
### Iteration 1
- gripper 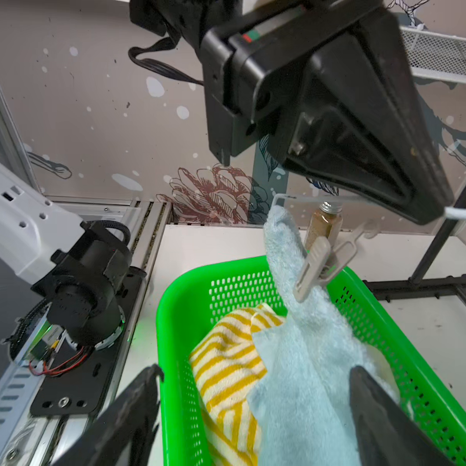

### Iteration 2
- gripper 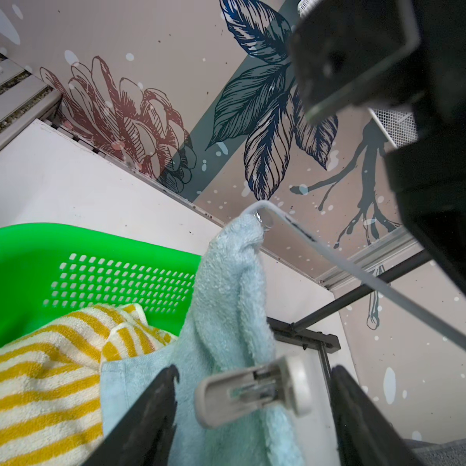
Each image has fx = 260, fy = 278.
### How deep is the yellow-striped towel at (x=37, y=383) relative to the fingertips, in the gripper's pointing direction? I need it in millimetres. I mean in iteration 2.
47 millimetres.

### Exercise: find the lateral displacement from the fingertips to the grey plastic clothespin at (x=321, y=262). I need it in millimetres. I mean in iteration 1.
47 millimetres right.

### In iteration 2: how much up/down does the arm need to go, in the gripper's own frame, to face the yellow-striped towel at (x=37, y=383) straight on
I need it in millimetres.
72 millimetres down.

